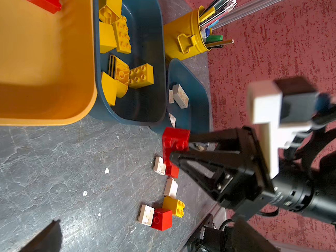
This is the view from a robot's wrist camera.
**Could you tell me how far to the left or right the red brick @ (175,138) is from the fingers (mm)? Tell me briefly.**
Best guess: 37mm right.

**How far ahead of your fingertips is the red brick @ (175,138), counting only the way the gripper faces (mm)? Tell me briefly.**
129mm along the approach axis.

